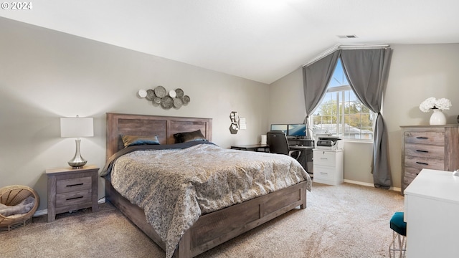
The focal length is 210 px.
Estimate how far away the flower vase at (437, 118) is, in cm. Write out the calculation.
Edge pixels: (429, 119), (446, 119)
Actual size ≈ 26.0 cm
Apparent size = 446 - 429 = 17 px
Depth = focal length · actual size / apparent size = 210 · 26.0 / 17 = 321.2 cm
